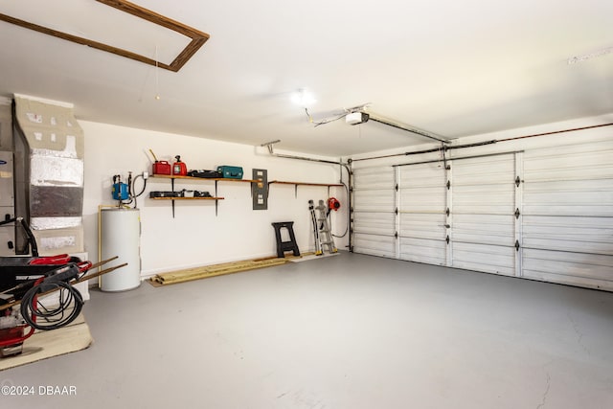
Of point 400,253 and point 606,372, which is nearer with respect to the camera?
point 606,372

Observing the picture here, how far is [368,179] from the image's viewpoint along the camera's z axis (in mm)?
7301

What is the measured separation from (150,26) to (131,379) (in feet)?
8.51

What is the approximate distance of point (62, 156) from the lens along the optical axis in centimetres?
356

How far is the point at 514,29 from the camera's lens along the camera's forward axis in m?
2.12

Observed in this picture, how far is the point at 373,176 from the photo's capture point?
7184mm

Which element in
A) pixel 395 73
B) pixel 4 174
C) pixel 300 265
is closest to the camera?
pixel 395 73

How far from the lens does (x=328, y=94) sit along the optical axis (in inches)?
132

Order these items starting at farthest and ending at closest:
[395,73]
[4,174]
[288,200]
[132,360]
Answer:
[288,200], [4,174], [395,73], [132,360]

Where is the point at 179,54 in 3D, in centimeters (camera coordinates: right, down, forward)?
(-109, -130, 244)

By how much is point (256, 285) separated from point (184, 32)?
3507 mm

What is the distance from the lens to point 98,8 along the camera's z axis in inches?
73.1

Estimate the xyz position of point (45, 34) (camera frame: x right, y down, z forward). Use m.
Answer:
(-1.98, -1.29, 2.14)

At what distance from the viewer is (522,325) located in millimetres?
3018

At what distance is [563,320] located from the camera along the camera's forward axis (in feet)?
10.3

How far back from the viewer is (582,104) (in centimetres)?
382

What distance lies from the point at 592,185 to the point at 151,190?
23.4 feet

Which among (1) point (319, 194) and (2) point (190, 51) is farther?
(1) point (319, 194)

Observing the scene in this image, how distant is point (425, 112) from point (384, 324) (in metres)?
2.95

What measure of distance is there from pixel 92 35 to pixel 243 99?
1588mm

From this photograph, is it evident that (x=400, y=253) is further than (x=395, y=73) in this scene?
Yes

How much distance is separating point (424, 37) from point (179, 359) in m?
3.28

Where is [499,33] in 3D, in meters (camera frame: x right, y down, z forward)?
(1.48, -1.31, 2.16)
